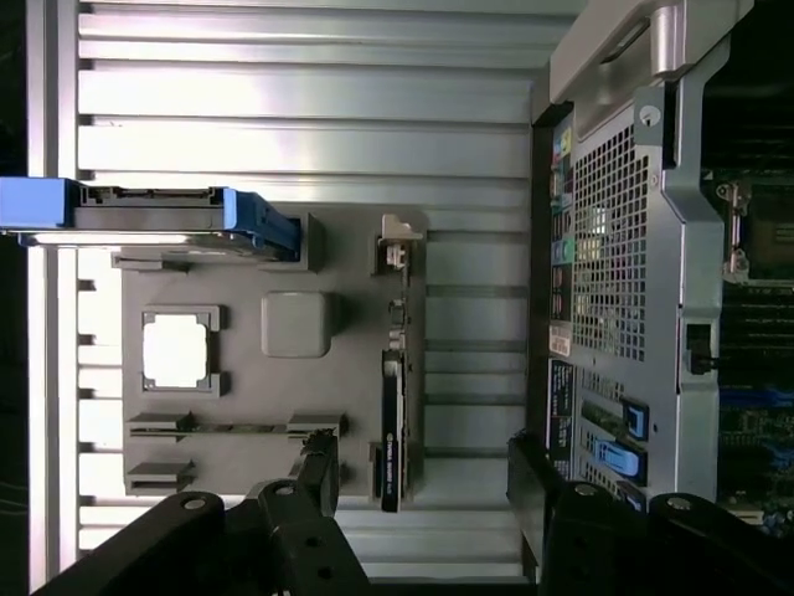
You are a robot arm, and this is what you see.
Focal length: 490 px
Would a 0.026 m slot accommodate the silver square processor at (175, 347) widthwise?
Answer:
no
